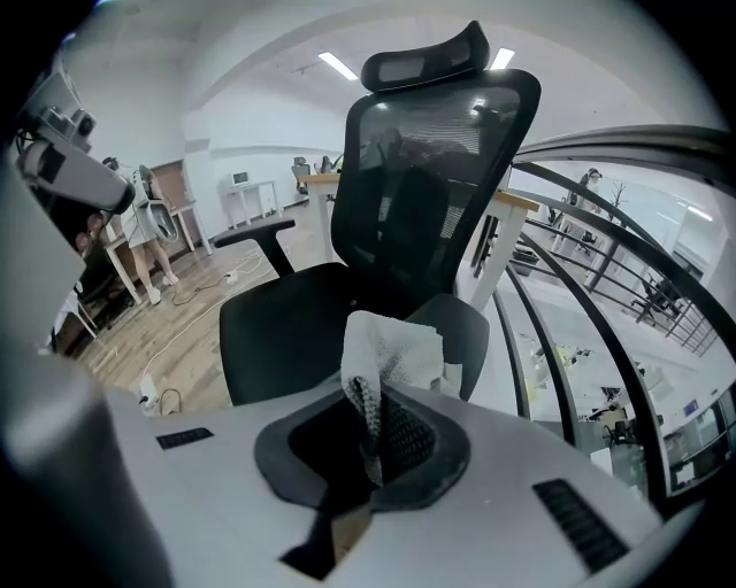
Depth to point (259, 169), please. approx. 264.5 cm
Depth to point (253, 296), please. approx. 45.4 cm
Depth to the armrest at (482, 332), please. approx. 15.6 cm
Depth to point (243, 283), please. approx. 131.7 cm
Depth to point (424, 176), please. approx. 30.1 cm
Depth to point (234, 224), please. approx. 257.5 cm
